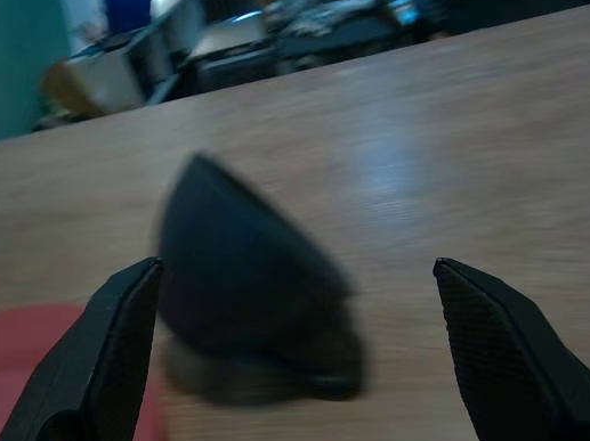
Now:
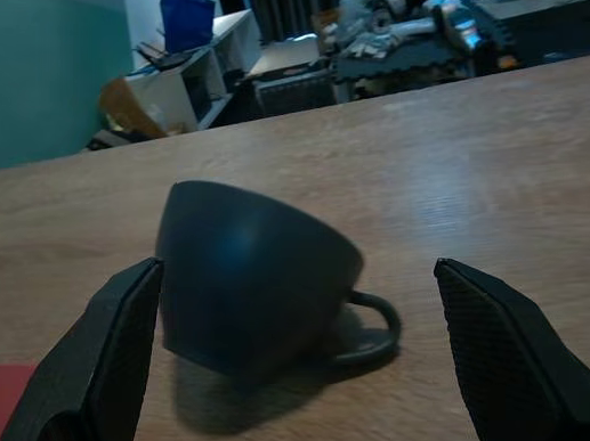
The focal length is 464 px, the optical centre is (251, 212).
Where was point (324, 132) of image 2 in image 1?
[287, 97]
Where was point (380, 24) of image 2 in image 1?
[322, 1]
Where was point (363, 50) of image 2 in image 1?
[306, 27]
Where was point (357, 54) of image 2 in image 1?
[301, 31]
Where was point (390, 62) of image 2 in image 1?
[334, 38]
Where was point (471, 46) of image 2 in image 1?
[410, 20]
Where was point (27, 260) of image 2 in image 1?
[16, 227]
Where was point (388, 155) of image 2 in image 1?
[348, 112]
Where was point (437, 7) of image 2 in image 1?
out of view
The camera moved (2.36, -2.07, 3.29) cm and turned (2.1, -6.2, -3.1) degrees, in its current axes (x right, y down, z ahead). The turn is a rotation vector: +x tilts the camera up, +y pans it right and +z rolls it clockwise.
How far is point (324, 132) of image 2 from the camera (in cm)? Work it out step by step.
Match in image 1: (287, 97)
Lens distortion: small
With the camera's turn undone = (287, 97) rotated by (-2.1, 6.2, 3.1) degrees = (343, 117)
Disparity in x = 343 − 324 = 19 px
Pixels from centre = 343 − 251 = 92 px
Depth = (focal length × move right − pixels from centre × move ahead) / disparity = (464 × 2.36 − 92 × 3.29) / 19 = (1095.04 − 302.68) / 19 = 792.36 / 19 = 41.7 cm
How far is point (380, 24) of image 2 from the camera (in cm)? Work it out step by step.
Match in image 1: (322, 1)
Lens distortion: small
With the camera's turn undone = (322, 1) rotated by (-2.1, 6.2, 3.1) degrees = (384, 22)
Disparity in x = 384 − 380 = 4 px, too small to triangulate
Estimated depth ≈ 166.4 cm
